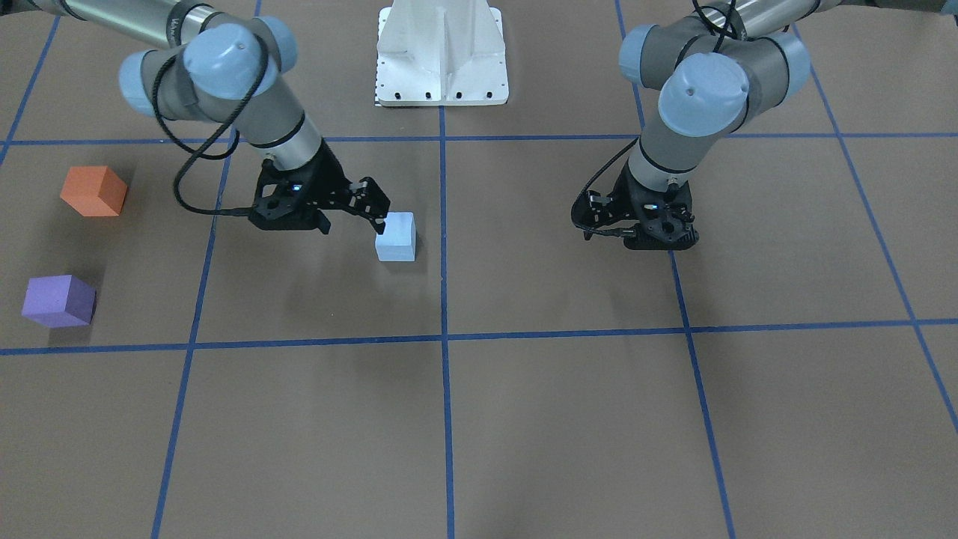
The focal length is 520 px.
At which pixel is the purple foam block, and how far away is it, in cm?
(50, 302), 76.4 cm
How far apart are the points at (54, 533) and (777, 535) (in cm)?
99.9
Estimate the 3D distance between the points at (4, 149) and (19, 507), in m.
0.632
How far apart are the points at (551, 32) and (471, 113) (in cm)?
29.0
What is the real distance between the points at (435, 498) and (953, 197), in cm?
112.7
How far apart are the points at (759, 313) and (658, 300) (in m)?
0.173
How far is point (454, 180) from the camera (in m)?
0.961
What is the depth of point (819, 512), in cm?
75.2
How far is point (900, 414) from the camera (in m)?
0.817
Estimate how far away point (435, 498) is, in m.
0.736
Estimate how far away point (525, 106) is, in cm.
104.2
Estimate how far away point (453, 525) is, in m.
0.722
